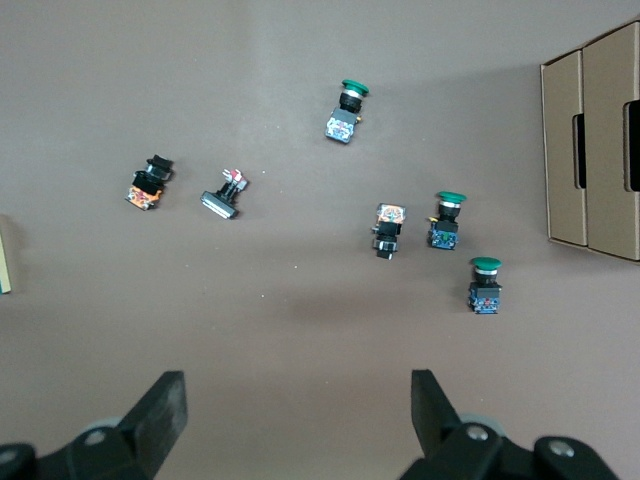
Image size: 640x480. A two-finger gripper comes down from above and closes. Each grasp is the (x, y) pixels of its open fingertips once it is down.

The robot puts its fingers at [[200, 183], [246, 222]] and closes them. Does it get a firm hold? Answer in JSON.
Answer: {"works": true}

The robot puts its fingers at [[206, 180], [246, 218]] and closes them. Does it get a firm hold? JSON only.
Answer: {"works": true}

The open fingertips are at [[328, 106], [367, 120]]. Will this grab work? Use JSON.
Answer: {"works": true}

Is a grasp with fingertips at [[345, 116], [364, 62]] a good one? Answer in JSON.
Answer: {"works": false, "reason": "finger_hits_object"}

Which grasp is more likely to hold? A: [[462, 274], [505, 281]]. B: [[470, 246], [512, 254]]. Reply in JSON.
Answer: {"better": "A", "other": "slips"}

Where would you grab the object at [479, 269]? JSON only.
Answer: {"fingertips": [[461, 280], [505, 285]]}

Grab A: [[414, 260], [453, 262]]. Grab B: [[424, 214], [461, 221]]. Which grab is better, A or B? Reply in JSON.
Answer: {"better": "B", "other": "misses"}

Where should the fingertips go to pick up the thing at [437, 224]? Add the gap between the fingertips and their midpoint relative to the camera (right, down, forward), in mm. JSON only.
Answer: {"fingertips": [[422, 216], [462, 222]], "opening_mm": 58, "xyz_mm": [171, -32, 554]}

